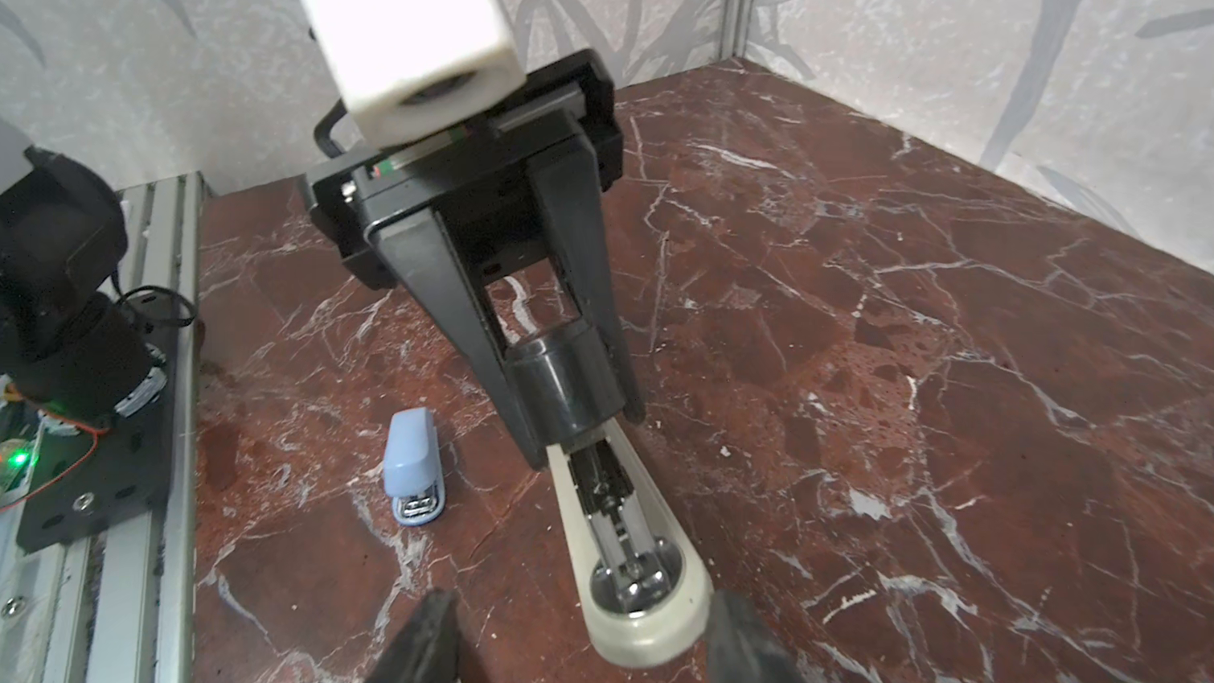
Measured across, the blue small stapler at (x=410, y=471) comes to 3 cm.
